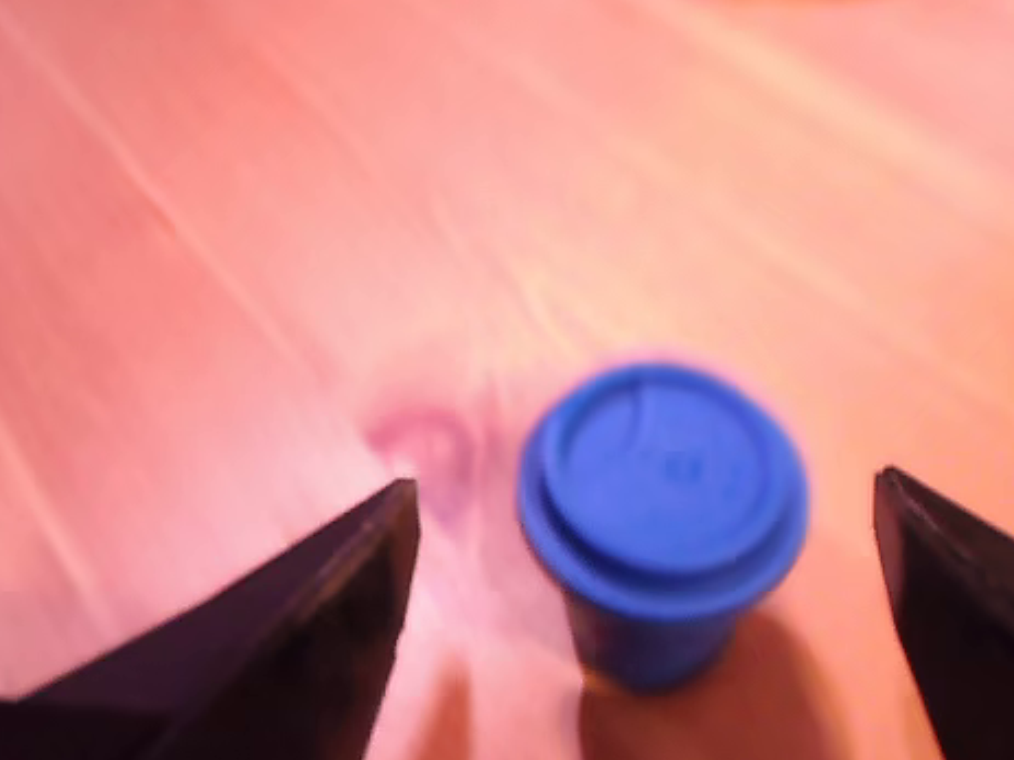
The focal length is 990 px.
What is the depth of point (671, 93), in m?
0.243
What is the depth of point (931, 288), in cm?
19.8
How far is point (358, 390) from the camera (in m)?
0.178
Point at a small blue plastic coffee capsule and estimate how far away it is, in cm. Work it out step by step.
Location: (664, 520)
Edge pixels: (547, 572), (799, 456)
Apparent span = √((799 − 547)² + (572 − 456)²) = 277 px
Physical span ≈ 3.4 cm
Depth = focal length × physical span ÷ apparent span = 990 × 3.4 ÷ 277 = 12.2 cm
